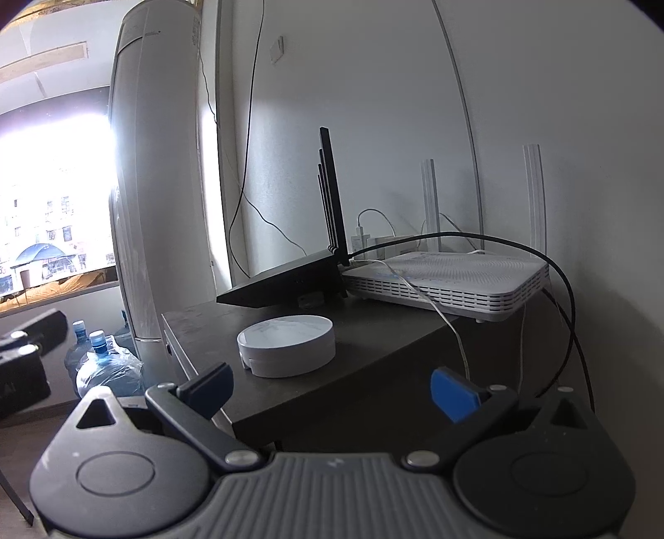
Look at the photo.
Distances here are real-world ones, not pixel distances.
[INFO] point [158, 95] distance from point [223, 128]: 438 millimetres
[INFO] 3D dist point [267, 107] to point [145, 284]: 739 millimetres
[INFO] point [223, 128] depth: 1201 millimetres
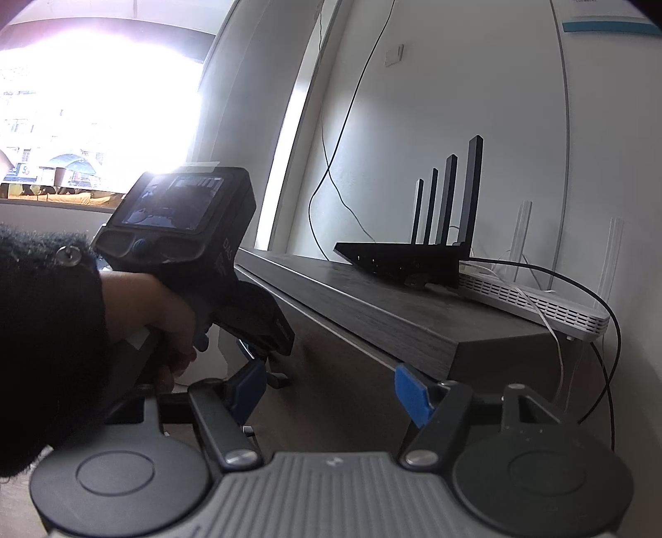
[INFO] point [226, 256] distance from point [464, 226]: 307 millimetres
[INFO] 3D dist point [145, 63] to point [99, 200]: 884 millimetres
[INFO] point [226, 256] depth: 156 millimetres
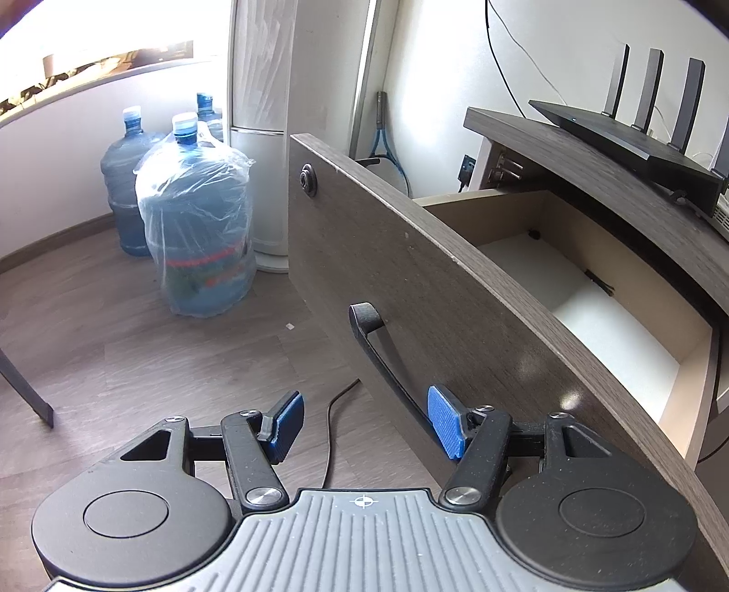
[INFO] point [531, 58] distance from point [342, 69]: 458 millimetres
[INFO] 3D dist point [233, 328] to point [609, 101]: 952 millimetres
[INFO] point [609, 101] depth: 382 millimetres
